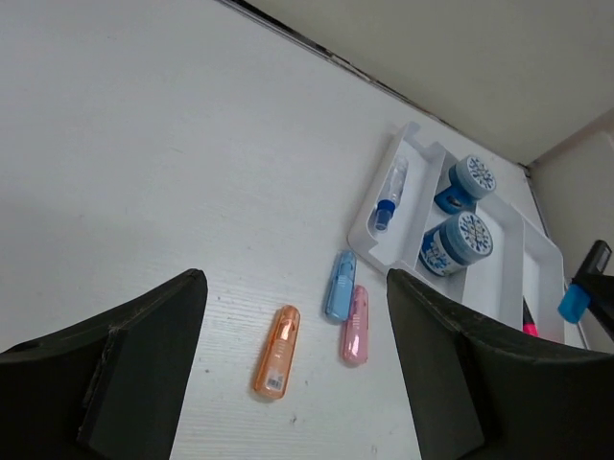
- Measure the orange translucent case at x=271, y=378 for me, longest side.
- 8.2 cm.
- Is the orange translucent case at x=271, y=378's width under 1 cm? (Y/N)
- N.
- Is the pink case at x=355, y=342 nearer the camera than the orange translucent case at x=271, y=378, or is it the reverse?
- The orange translucent case.
- Planning a pinch grasp on the pink case at x=355, y=342: how wide is it?
- 2.5 cm.
